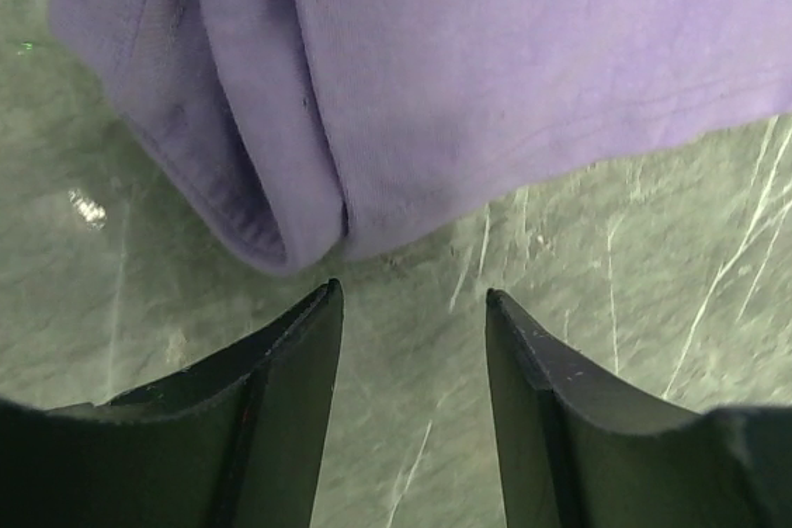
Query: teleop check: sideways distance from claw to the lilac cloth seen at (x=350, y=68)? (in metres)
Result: 0.013 m left
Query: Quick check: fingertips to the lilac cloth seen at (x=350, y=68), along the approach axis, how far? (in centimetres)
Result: 2.1 cm
